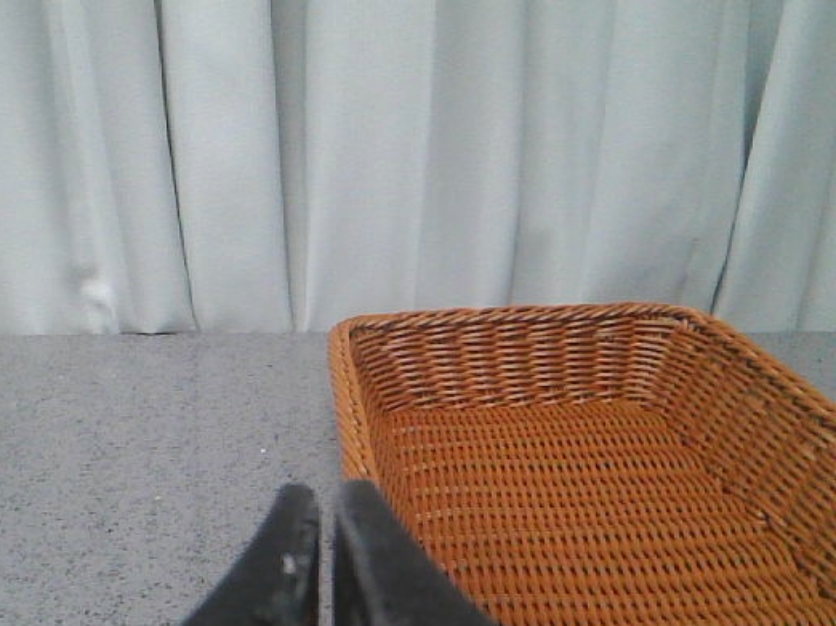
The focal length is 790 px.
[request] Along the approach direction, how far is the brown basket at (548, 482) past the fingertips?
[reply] Approx. 27.4 cm
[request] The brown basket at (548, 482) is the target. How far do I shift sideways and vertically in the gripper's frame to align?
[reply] 12.4 cm to the right / 14.3 cm down
